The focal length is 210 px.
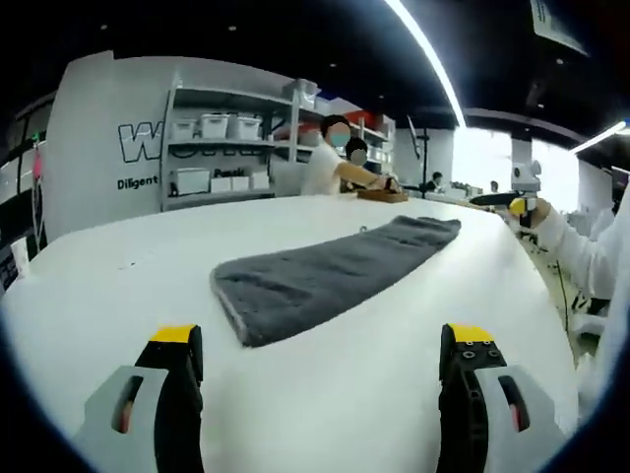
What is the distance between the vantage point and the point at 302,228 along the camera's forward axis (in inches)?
20.99

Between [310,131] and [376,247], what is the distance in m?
3.009

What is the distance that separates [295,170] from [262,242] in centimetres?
149.9

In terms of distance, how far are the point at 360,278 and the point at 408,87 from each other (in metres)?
4.504

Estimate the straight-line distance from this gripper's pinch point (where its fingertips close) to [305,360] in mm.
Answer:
50

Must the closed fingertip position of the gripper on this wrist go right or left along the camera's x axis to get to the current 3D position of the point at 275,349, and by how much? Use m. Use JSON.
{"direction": "left", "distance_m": 0.033}

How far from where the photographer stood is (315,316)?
0.607 feet

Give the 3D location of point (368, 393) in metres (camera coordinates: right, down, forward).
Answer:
(0.034, 0.107, 0.110)

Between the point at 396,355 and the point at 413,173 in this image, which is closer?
the point at 396,355

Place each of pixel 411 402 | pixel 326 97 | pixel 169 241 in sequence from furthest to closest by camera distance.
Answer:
pixel 326 97 → pixel 169 241 → pixel 411 402

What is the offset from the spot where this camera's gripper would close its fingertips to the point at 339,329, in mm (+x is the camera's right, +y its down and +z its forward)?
(21, 36, 54)

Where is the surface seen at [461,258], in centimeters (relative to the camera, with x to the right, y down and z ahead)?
(28.7, 4.5, 34.9)

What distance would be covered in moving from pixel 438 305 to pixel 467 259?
0.697 ft

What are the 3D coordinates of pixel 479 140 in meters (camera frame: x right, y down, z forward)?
(4.525, -2.690, 4.096)

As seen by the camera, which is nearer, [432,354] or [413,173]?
[432,354]

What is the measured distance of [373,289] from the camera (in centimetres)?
23.8

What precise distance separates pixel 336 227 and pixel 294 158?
7.008 feet

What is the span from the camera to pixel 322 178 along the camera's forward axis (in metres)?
1.486

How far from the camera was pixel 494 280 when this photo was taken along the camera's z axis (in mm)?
252

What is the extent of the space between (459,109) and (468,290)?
4.939 m

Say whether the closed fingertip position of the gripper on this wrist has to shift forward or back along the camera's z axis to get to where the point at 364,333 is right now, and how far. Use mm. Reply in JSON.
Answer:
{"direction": "forward", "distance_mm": 49}

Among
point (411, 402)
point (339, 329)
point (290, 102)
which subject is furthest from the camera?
point (290, 102)

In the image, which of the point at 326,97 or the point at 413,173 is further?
the point at 413,173

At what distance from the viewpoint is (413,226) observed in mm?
526

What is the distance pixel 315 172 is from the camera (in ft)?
4.908

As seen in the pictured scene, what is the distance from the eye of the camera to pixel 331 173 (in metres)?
1.471

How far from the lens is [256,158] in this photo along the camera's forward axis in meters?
2.762
